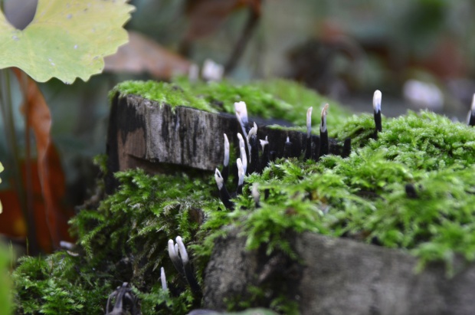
- In the real world, how long is the dead leaf at 46,159, in m? Leave out the unit.
= 0.132
- Can I get the width of the black fungus stalk at 188,267, in m? Leave out the unit.
= 0.005
- how long is the thing, the black fungus stalk at 188,267
Use m. Leave out the unit.
= 0.034
- Estimate how far from the lens the black fungus stalk at 188,267 is. Use m. Leave out the unit.
= 0.412
